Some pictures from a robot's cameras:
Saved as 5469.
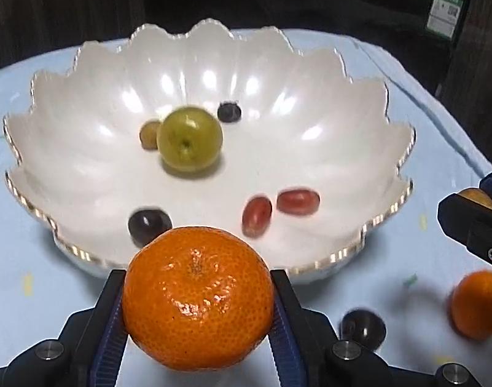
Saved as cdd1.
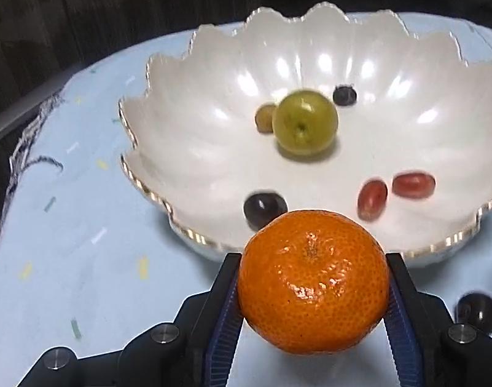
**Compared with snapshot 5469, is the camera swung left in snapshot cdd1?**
Yes.

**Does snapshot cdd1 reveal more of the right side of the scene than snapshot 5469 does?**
No.

